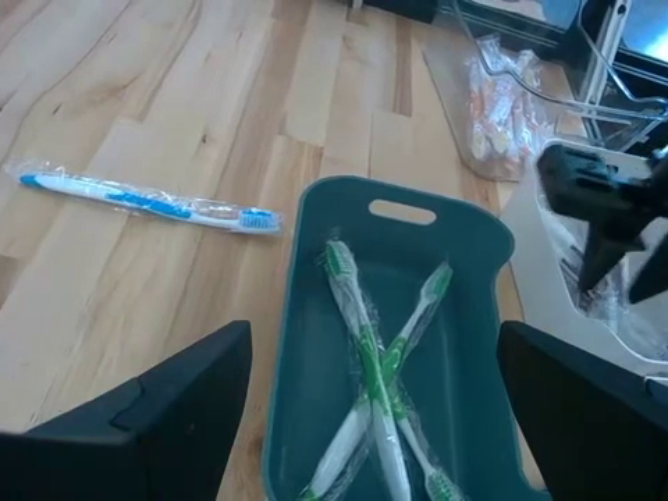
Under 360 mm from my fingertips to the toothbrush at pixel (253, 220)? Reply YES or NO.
YES
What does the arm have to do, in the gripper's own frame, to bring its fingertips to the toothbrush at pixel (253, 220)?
Left by 77 mm, then down by 35 mm, then forward by 226 mm
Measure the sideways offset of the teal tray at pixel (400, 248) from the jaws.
Right by 31 mm
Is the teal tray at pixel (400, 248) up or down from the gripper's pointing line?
Down
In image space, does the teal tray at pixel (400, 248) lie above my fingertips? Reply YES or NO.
YES
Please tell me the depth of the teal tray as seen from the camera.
334 mm
